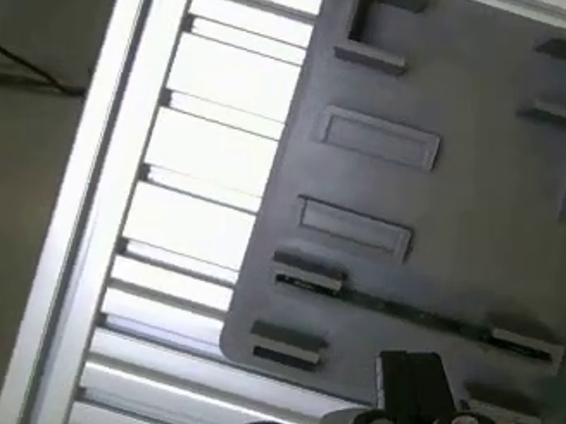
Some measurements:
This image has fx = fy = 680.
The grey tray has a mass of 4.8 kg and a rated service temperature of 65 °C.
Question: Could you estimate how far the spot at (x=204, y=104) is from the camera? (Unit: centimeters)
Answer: 35.1 centimeters

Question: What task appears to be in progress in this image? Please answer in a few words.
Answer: Possibly placing parts into a tray

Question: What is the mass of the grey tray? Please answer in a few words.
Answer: 4.8 kg

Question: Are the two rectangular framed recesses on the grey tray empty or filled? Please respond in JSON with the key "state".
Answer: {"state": "empty"}

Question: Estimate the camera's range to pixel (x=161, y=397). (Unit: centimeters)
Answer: 36.3 centimeters

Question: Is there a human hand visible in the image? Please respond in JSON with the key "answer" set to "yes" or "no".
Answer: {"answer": "no"}

